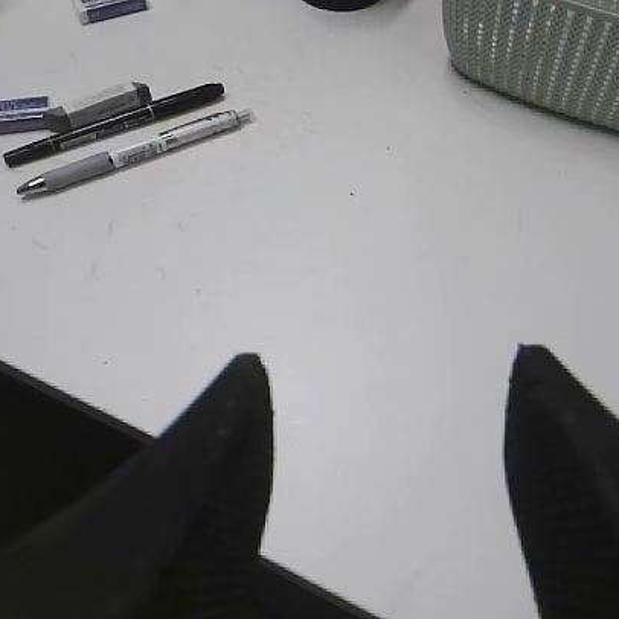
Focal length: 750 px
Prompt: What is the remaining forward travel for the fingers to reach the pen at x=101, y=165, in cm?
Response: roughly 32.9cm

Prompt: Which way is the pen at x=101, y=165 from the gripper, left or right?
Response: left

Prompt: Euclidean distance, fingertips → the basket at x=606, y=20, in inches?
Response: roughly 14.4in

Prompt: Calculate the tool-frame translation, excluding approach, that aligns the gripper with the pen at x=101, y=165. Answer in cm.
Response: left by 16.6cm, down by 6.3cm

